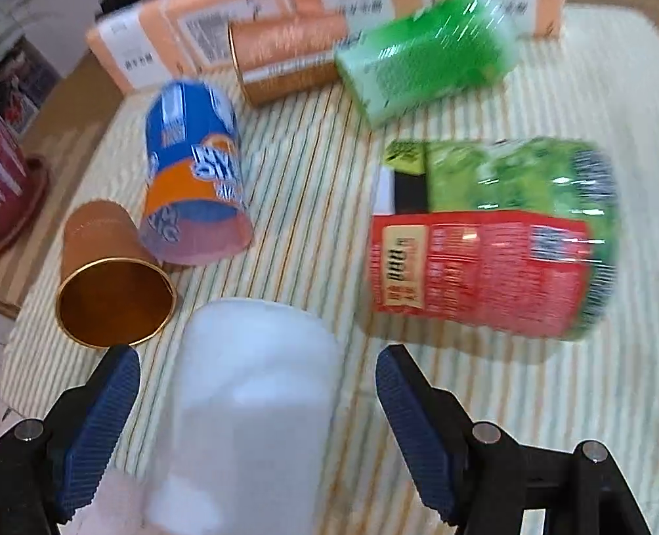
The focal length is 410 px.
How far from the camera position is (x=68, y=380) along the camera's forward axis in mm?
241

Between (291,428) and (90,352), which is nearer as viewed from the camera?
(291,428)

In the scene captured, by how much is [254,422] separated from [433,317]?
8.3 cm

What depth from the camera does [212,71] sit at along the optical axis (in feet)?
1.15

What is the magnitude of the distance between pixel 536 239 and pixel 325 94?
0.730ft

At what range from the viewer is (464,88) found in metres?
0.24

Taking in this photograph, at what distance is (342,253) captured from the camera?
23.5cm

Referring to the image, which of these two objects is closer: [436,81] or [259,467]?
[259,467]

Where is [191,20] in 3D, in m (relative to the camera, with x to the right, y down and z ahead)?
(-0.113, -0.218, 0.295)

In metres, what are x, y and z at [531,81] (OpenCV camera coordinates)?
(0.158, -0.132, 0.254)

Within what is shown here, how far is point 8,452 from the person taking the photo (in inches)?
2.12

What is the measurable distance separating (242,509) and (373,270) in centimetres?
10.2

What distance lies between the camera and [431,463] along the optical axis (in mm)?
78

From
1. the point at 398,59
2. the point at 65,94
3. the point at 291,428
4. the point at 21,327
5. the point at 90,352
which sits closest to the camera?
the point at 291,428

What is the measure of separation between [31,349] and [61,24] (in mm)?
2356

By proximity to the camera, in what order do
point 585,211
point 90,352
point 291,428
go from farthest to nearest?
point 90,352 → point 291,428 → point 585,211

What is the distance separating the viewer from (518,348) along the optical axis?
0.615ft

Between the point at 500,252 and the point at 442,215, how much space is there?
25 mm

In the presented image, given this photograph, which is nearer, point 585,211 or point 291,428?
point 585,211

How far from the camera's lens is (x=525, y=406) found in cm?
17.5

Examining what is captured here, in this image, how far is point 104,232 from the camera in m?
0.21

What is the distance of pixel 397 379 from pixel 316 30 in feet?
0.82

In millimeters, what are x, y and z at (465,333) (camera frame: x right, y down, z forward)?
(70, 34, 199)
